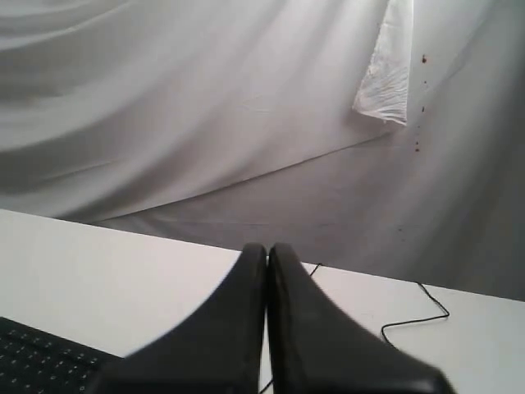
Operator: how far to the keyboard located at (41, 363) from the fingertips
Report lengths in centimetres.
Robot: 43.4
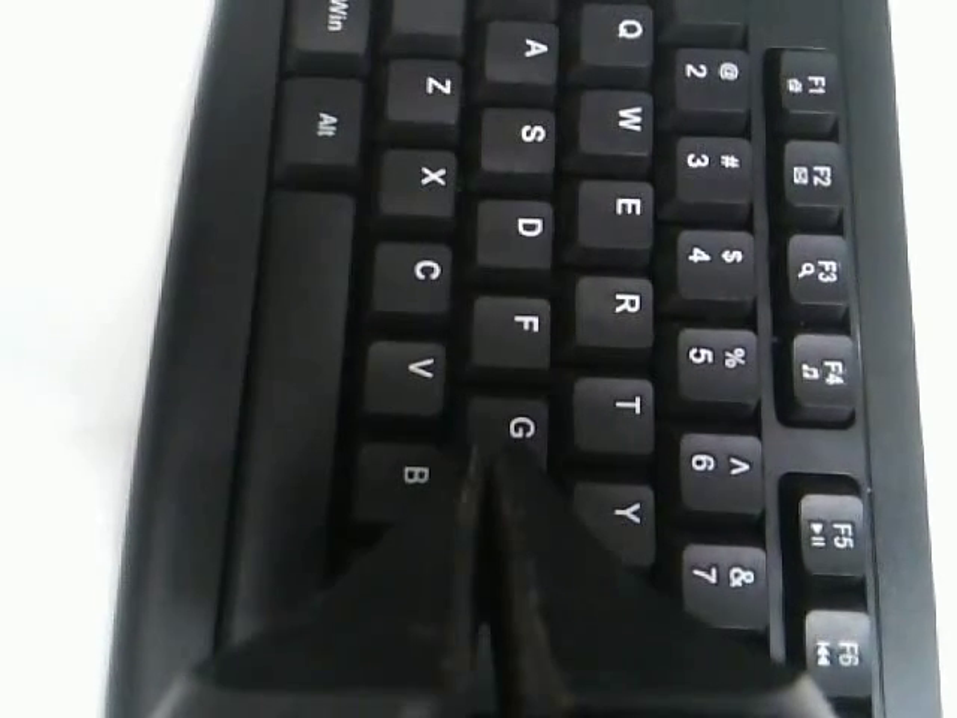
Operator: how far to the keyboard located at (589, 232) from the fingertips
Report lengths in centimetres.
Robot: 5.9
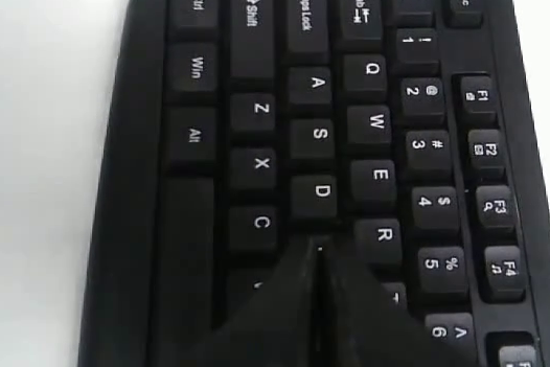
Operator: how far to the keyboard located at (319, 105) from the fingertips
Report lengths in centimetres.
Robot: 7.1
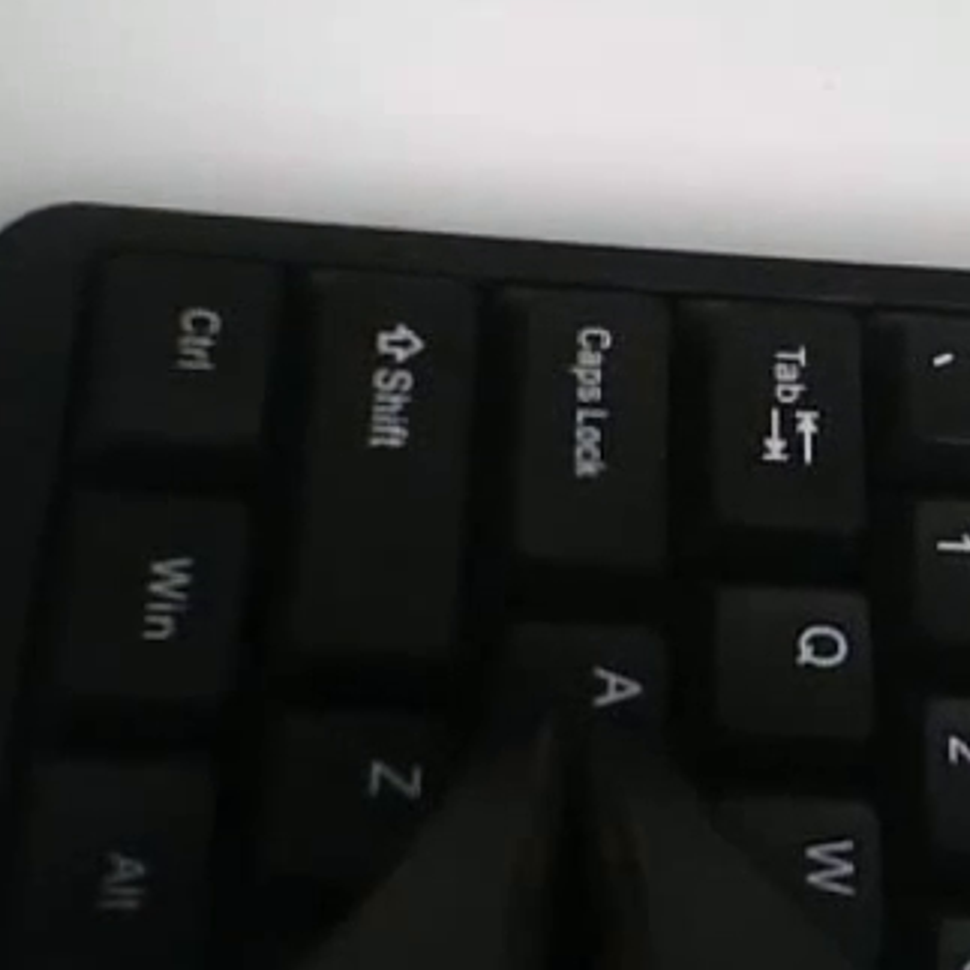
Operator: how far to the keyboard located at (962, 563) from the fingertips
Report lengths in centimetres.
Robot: 4.9
